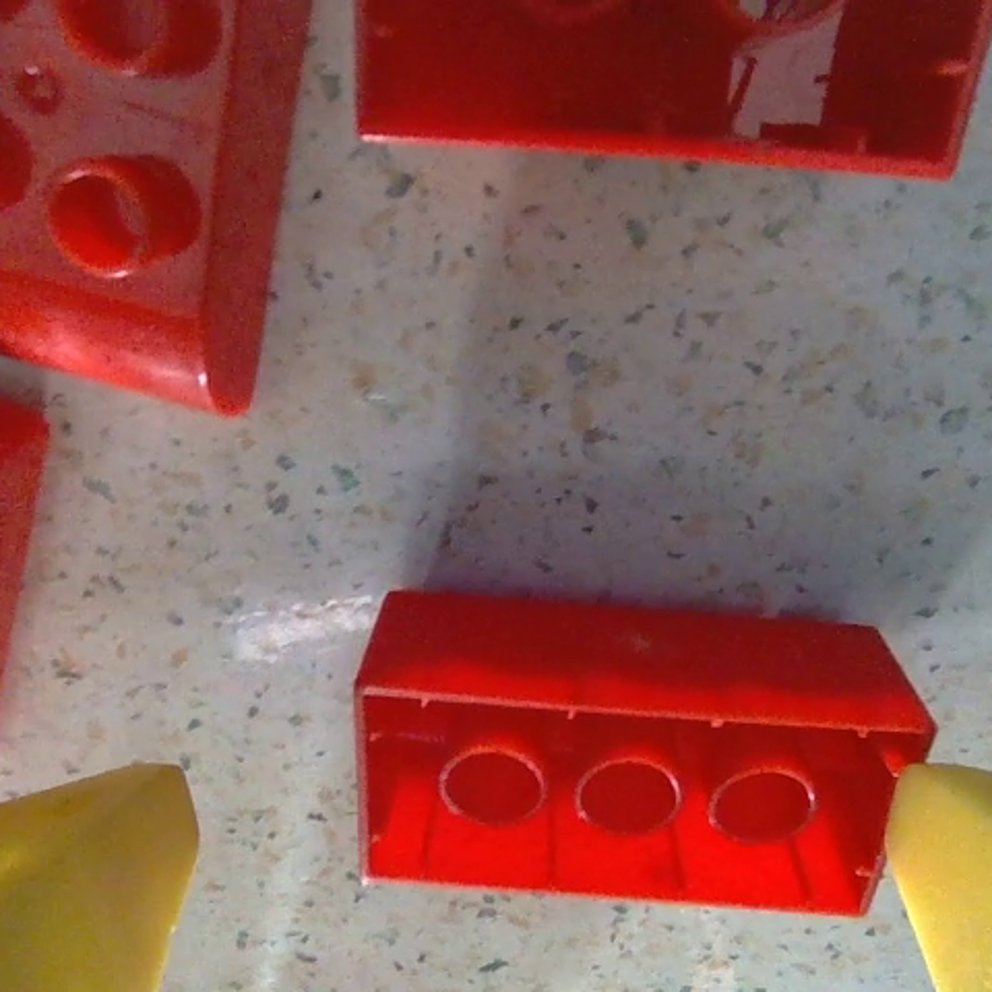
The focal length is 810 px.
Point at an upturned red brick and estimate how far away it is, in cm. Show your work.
Position in the image: (631, 769)
Opposite edges: (630, 896), (652, 610)
Apparent size = √((652 - 630)² + (896 - 610)²) = 287 px
True size ≈ 3.7 cm
Depth = focal length · true size / apparent size = 810 · 3.7 / 287 = 10.4 cm
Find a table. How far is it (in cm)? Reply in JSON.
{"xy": [693, 414], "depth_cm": 9.8}
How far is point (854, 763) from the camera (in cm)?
10.1
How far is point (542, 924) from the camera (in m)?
0.139
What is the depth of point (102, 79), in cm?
6.5
